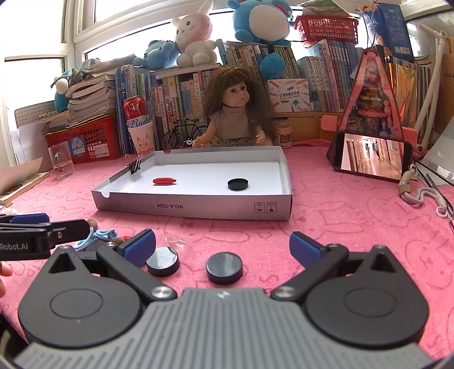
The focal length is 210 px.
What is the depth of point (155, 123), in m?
0.645
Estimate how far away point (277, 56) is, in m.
0.518
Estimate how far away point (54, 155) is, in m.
0.482
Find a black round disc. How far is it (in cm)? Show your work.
Position in the image: (224, 268)
Opposite edges: (205, 268), (243, 268)
Span in the image = 243 - 205 = 38 px
True span ~ 3.3 cm
Distance from the camera = focal length * true span / span in the image = 210 * 3.3 / 38 = 18.2 cm
